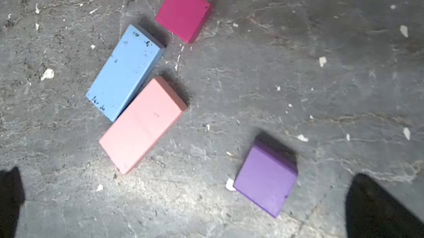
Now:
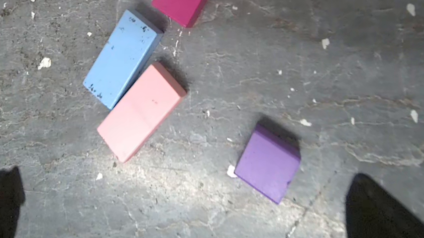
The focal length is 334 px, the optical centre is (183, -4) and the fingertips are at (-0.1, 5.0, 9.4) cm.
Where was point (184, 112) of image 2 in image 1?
[184, 126]
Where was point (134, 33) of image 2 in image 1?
[137, 47]
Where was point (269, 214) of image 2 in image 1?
[266, 227]
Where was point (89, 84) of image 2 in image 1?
[92, 96]
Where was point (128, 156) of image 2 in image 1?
[129, 168]
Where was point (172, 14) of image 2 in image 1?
[175, 29]
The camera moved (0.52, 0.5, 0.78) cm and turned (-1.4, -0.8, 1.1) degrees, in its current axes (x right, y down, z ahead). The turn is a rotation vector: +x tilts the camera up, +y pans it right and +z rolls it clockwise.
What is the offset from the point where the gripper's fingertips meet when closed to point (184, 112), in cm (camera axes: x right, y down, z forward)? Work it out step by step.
Same point in image 1: (184, 126)
Lens distortion: small
Without the rotation = (184, 126) rotated by (1.4, 0.8, -1.1) degrees = (191, 117)
Disparity in x = 191 - 184 = 7 px, too small to triangulate
Depth ~ 22.8 cm
Right of the camera ~ 0.0 cm
Down from the camera ~ 7.4 cm
Offset = (right, down, depth) - fingertips = (0.0, 7.4, 22.8) - (-0.1, 5.0, 9.4) = (0.1, 2.4, 13.4) cm
Between the fingers? no
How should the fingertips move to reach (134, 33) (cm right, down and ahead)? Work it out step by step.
Same point in image 1: (137, 47)
Lens distortion: small
Without the rotation = (137, 47) rotated by (1.4, 0.8, -1.1) degrees = (143, 39)
Disparity in x = 143 - 134 = 9 px, too small to triangulate
Depth ~ 22.8 cm
Right of the camera ~ -3.4 cm
Down from the camera ~ 2.3 cm
Offset = (right, down, depth) - fingertips = (-3.4, 2.3, 22.8) - (-0.1, 5.0, 9.4) = (-3.3, -2.7, 13.4) cm
Between the fingers? no
